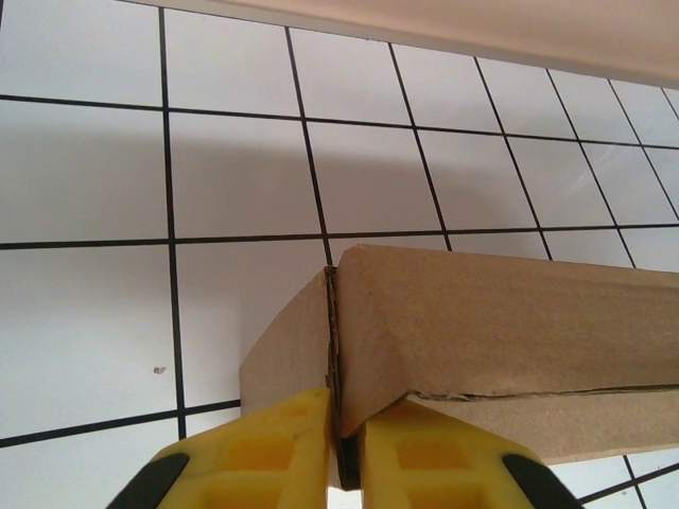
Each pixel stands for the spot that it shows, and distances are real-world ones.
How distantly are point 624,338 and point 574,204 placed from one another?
331 millimetres

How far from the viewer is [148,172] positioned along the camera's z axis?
0.879ft

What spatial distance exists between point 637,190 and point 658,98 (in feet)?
0.605

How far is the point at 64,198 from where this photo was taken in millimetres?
245

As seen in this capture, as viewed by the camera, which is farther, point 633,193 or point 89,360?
point 633,193

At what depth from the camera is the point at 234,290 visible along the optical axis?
25.8 cm

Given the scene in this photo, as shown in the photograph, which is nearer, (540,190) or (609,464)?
(609,464)

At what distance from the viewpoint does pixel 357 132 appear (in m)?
0.338

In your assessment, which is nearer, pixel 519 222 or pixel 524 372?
pixel 524 372

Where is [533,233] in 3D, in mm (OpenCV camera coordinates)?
(169, -20, 360)

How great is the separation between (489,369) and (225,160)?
9.83 inches

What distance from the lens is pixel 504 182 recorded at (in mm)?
373

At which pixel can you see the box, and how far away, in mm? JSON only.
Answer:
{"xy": [499, 317], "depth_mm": 97}

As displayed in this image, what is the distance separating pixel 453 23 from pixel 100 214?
1.248ft

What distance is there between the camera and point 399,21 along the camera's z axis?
0.408 metres

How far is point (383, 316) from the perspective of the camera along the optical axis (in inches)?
3.34

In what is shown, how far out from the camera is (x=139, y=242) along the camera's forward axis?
9.82 inches

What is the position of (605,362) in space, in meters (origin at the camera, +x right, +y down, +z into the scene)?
(0.063, 0.025, 0.098)
